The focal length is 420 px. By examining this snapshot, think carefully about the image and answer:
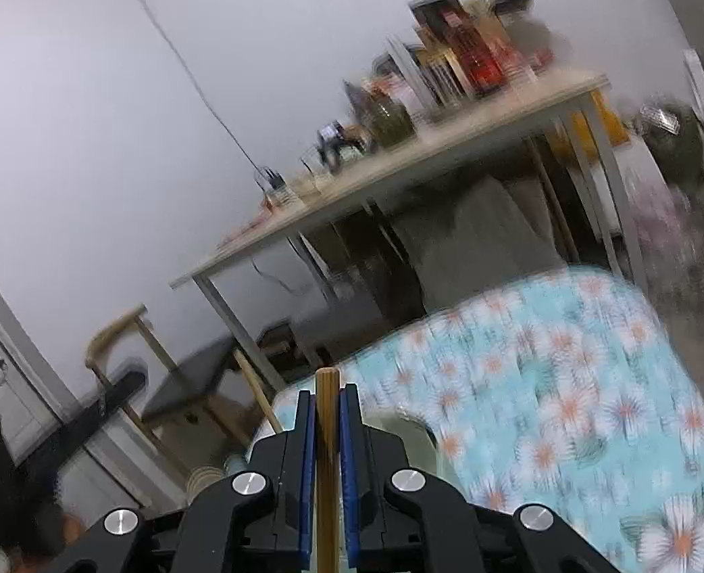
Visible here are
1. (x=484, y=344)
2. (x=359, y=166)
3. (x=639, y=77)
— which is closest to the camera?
(x=484, y=344)

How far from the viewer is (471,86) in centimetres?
106.0

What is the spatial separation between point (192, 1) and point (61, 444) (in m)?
2.60

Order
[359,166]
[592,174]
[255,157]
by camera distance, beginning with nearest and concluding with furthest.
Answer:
[359,166], [592,174], [255,157]

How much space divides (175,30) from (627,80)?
98.53 inches

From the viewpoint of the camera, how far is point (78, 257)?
1.34 metres

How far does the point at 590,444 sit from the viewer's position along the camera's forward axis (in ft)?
1.02

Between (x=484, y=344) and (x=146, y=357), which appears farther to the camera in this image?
(x=146, y=357)

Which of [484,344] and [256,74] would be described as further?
[256,74]

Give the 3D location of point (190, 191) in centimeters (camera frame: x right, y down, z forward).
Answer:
(-79.7, -48.3, 193.8)

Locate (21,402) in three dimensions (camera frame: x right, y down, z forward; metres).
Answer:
(-1.271, 0.440, 1.194)

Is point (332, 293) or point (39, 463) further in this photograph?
point (332, 293)

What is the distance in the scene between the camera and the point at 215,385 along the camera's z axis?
1.23 metres

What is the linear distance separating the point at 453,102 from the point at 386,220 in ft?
3.09

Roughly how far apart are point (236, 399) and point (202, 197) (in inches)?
39.90

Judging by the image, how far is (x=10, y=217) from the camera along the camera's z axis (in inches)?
44.66

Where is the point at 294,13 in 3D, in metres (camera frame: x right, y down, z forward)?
(-0.270, -1.424, 1.819)

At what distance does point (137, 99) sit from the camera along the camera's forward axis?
5.890 ft

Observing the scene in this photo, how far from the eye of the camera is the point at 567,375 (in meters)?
0.39

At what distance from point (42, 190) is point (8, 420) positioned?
2.987 ft

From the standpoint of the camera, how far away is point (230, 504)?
0.07m

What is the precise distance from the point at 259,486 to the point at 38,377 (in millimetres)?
1665

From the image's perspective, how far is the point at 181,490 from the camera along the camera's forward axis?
1.41m
